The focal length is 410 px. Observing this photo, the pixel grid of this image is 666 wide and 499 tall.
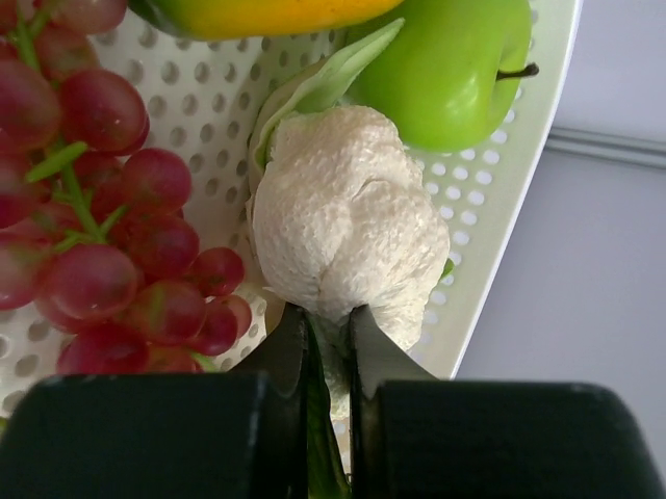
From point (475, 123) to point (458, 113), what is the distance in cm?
1.1

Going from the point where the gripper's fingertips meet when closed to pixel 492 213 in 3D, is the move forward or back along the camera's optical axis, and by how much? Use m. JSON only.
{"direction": "forward", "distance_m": 0.061}

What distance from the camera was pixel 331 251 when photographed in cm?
10.8

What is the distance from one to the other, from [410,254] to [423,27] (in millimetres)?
87

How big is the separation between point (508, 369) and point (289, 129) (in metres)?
0.605

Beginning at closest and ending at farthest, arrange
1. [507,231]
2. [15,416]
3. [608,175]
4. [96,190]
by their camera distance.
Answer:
[15,416]
[96,190]
[507,231]
[608,175]

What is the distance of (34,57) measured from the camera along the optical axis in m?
0.085

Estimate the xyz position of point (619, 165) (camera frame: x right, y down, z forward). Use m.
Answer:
(0.413, -0.115, 0.587)

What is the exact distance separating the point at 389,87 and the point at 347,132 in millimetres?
56

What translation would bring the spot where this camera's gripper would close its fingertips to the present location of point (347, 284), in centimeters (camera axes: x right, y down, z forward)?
(0.5, -0.7, -4.1)

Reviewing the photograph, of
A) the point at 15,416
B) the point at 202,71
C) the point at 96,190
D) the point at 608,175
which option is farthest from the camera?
the point at 608,175

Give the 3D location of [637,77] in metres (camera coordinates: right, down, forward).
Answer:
(0.333, -0.185, 0.446)

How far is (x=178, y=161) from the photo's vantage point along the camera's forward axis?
0.357ft

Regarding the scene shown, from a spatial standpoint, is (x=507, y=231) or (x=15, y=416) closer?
(x=15, y=416)

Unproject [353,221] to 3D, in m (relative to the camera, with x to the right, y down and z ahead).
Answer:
(0.005, -0.006, 0.111)

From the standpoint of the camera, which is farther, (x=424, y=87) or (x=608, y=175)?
(x=608, y=175)

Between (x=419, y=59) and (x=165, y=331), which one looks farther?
(x=419, y=59)

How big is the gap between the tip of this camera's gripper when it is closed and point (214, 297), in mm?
45

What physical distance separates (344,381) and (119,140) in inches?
3.35

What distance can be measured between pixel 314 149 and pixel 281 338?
0.053m

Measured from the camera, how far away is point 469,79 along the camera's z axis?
0.154 m

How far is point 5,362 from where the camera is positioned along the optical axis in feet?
0.366

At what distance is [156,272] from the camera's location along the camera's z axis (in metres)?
0.104

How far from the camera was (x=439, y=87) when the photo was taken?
0.154 metres

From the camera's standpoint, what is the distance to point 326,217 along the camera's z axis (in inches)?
4.22

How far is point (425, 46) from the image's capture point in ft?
0.487

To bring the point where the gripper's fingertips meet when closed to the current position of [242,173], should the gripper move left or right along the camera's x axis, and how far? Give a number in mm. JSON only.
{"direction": "left", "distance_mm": 35}
